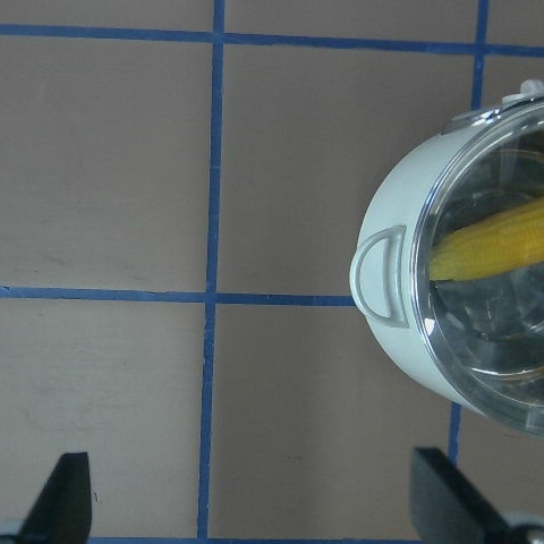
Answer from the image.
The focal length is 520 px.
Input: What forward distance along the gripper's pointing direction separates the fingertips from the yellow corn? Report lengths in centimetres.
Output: About 24.8 centimetres.
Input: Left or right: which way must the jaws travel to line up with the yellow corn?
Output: Right, I think.
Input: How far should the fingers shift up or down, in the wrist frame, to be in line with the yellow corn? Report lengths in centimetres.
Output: It's 6.1 centimetres up.
